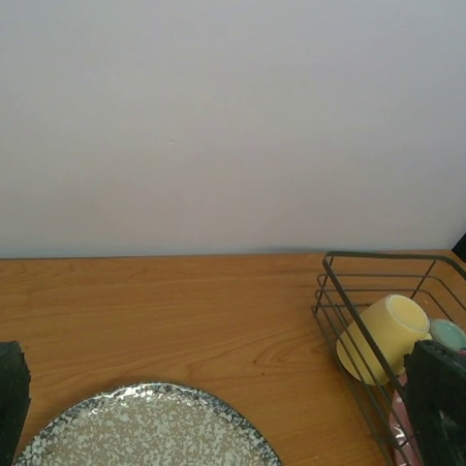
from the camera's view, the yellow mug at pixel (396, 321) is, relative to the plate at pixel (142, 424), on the right.
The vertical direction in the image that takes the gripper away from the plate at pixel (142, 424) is up.
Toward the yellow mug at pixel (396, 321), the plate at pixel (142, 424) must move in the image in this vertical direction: up.
